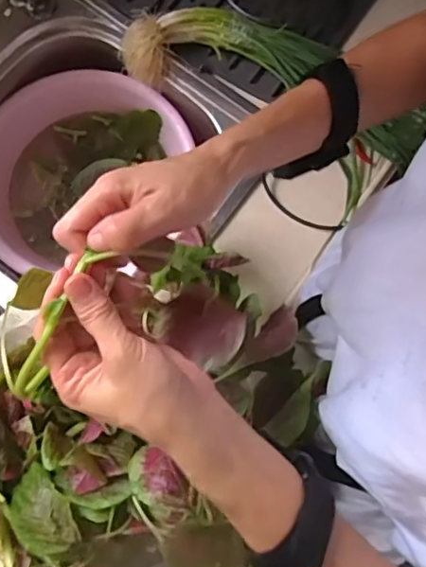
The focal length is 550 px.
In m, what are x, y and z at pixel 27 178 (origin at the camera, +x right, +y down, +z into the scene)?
(-0.256, -0.150, 0.745)

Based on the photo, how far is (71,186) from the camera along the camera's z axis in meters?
0.758

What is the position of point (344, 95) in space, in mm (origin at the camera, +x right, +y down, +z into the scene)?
(96, -141, 389)

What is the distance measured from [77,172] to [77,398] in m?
0.489

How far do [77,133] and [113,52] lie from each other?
0.432 feet

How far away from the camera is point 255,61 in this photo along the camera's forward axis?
2.097 feet

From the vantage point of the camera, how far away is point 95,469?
19.52 inches

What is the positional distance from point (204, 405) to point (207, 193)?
5.11 inches

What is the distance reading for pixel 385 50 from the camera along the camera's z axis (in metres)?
0.399

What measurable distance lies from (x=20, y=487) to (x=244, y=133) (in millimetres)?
390

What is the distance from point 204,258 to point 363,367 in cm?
19.1

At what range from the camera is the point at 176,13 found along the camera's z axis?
1.968 feet

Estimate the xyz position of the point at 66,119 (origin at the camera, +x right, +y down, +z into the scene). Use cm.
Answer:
(-20.5, -23.4, 74.5)

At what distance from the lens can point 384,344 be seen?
0.347 m

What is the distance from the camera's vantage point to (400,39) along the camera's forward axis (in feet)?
1.292

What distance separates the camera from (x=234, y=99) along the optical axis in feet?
2.134

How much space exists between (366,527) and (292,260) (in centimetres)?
27.4

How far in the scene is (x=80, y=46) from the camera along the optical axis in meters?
0.669
